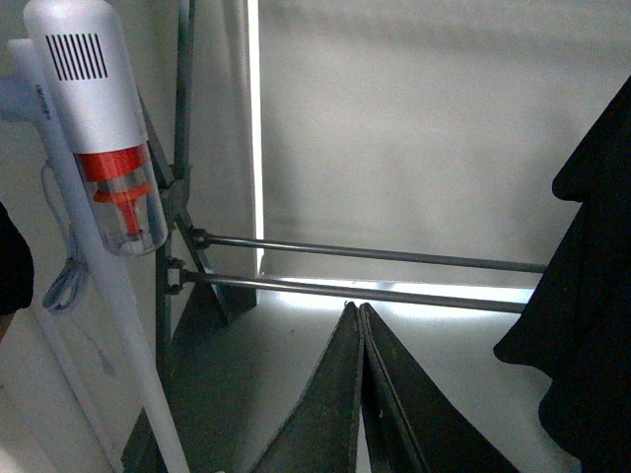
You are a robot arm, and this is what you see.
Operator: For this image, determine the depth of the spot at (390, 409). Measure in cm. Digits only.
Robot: 6.8
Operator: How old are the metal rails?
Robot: The photo can't show that.
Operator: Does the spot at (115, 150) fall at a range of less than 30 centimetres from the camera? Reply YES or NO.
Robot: NO
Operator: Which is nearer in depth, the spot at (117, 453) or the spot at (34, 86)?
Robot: spot at (34, 86)
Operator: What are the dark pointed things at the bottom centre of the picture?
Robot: Probably the gripper's fingers
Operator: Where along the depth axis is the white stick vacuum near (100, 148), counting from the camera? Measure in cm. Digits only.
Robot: 49.2
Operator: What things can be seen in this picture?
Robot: A white and red stick vacuum with a coiled cord, metal rails, pale panels, dark gripper fingers and some black material.
